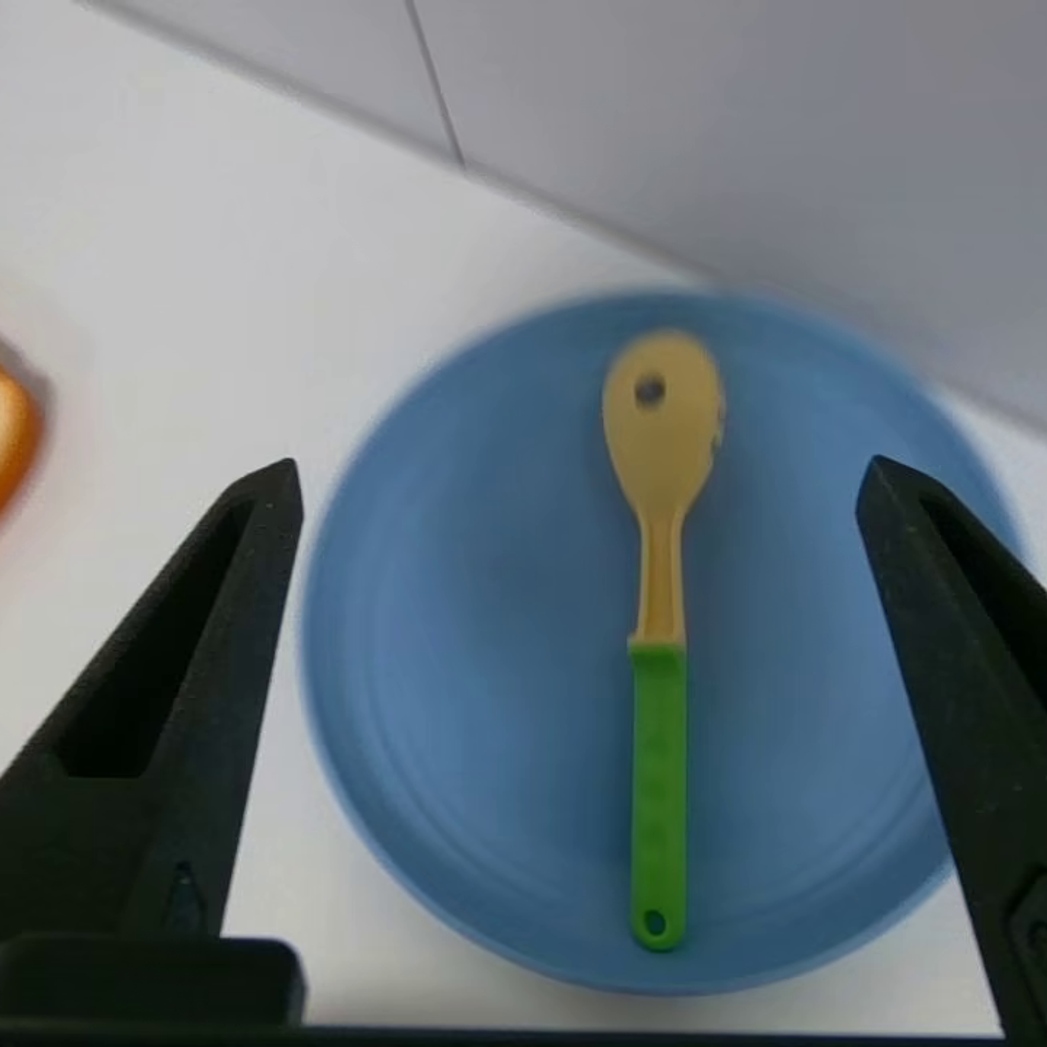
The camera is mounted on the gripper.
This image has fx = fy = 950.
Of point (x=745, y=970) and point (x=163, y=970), point (x=163, y=970) is higher.
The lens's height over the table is 29.1 centimetres.
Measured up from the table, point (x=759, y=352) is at 1.6 centimetres.
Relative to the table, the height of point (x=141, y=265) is 0.0 centimetres.
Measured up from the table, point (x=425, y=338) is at 0.0 centimetres.
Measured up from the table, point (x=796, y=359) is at 1.8 centimetres.
